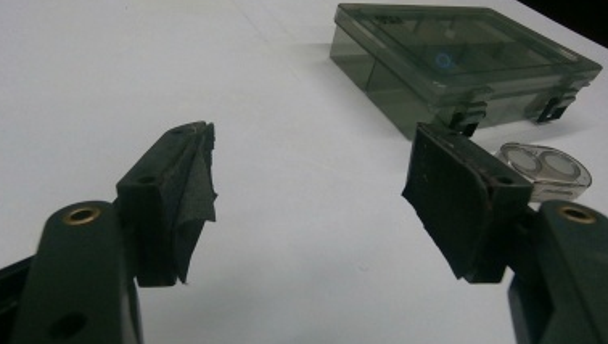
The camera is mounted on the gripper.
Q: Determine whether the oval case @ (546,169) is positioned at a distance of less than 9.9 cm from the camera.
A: nope
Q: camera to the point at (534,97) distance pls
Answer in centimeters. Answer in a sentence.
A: Looking through the camera, the point at (534,97) is about 29.0 cm away.
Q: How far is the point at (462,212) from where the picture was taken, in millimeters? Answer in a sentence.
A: The point at (462,212) appears at a camera distance of 87 mm.
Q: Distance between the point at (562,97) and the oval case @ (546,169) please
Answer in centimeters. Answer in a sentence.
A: The point at (562,97) and the oval case @ (546,169) are 10.0 cm apart.
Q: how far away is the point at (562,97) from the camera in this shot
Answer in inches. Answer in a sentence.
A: From where the picture was taken, the point at (562,97) is about 11.7 in away.
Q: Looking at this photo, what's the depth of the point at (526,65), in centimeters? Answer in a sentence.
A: In this image, the depth of the point at (526,65) is roughly 30.5 cm.
